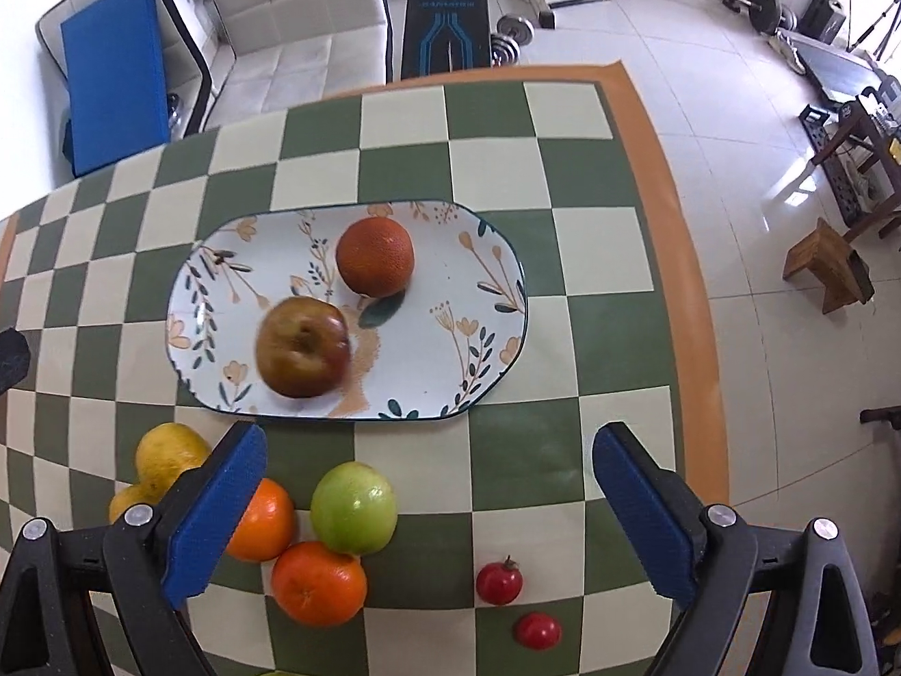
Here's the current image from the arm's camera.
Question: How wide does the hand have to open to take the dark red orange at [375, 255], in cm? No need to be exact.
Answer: 5 centimetres.

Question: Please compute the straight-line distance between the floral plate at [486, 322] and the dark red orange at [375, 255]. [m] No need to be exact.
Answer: 0.09 metres.

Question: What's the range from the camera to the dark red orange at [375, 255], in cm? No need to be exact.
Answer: 26 centimetres.

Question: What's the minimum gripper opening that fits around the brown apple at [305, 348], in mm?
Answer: 60 millimetres.

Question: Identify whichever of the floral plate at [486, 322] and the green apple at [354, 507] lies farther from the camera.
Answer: The floral plate.

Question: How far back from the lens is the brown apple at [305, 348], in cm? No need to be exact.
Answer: 24 centimetres.

